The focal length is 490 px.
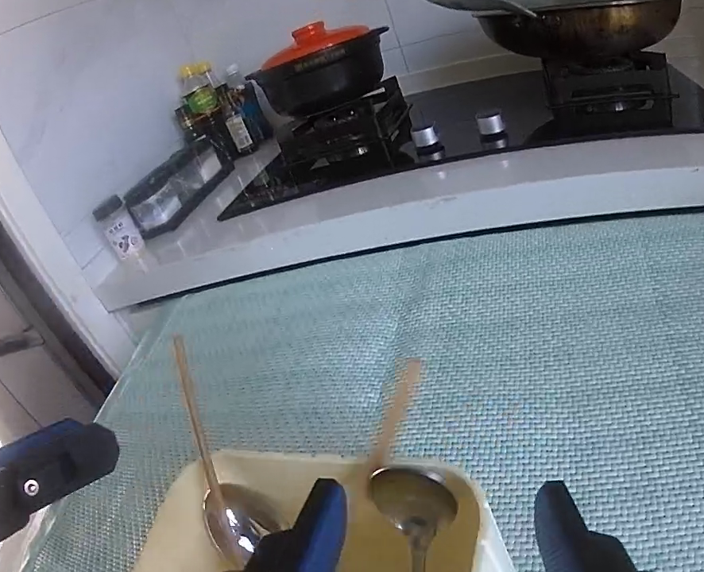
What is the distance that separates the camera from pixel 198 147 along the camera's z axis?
3.041ft

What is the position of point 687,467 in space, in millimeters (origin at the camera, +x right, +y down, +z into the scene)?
(207, 109, 236)

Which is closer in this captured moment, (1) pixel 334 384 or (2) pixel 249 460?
(2) pixel 249 460

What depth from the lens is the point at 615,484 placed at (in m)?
0.252

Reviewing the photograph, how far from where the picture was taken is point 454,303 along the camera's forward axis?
1.496 feet

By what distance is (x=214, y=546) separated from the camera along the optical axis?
0.223 meters

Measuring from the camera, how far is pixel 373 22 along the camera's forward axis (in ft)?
3.104

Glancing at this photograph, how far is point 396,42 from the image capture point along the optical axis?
96.1cm

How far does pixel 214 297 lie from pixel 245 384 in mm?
215

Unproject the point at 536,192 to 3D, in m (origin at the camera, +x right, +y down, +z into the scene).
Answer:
(0.187, -0.102, 0.478)

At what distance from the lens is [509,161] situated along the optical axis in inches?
21.09

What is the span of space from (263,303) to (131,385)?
0.678 feet

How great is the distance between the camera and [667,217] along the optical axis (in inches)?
16.96

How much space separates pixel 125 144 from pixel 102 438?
88.1 centimetres

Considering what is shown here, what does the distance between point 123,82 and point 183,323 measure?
58.2 centimetres

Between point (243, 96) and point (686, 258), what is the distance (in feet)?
3.136

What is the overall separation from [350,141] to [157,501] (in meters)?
0.587

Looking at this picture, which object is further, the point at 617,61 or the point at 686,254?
the point at 617,61

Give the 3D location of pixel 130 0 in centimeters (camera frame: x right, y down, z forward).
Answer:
(-51.6, -64.7, 87.6)

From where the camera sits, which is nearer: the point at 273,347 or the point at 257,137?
the point at 273,347

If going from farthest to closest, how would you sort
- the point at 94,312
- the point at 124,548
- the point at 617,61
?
the point at 94,312, the point at 617,61, the point at 124,548

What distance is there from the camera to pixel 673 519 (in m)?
0.215

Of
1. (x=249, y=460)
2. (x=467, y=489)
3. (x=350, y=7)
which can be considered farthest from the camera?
(x=350, y=7)
